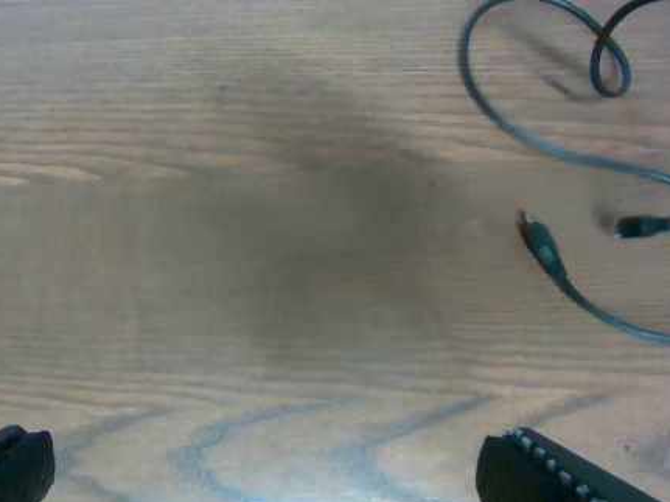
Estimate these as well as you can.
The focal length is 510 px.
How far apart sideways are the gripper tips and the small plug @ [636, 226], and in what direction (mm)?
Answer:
right 268 mm
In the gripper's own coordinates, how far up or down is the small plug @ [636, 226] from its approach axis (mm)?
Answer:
down 53 mm
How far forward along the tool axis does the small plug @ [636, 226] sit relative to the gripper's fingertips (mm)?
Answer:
276 mm
